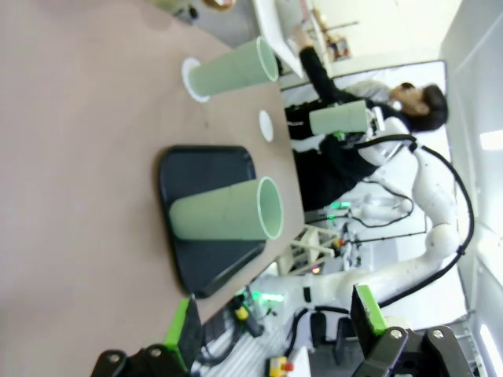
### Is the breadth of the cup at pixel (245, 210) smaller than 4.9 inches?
Yes.

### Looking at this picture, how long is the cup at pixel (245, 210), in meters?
Probably 0.173 meters.

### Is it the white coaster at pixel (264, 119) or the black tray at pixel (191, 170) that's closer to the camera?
The black tray is nearer the lens.

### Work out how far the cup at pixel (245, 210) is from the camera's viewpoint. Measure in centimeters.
The cup at pixel (245, 210) sits about 36.3 centimeters away.

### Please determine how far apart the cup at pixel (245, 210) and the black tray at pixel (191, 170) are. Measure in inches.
I'd say 7.2 inches.

